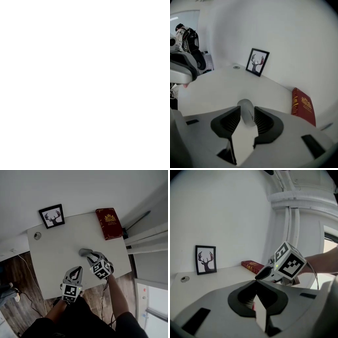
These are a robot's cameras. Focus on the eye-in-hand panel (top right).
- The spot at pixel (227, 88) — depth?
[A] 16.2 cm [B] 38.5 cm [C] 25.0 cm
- C
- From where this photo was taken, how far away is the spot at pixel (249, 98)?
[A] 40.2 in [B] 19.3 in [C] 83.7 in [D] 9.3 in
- D
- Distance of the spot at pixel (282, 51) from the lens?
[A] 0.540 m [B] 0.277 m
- B
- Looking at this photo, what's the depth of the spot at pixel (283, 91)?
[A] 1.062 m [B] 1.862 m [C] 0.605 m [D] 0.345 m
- D
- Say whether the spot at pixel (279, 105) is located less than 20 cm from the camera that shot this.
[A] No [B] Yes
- A
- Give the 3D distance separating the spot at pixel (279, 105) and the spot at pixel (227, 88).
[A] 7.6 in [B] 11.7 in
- B
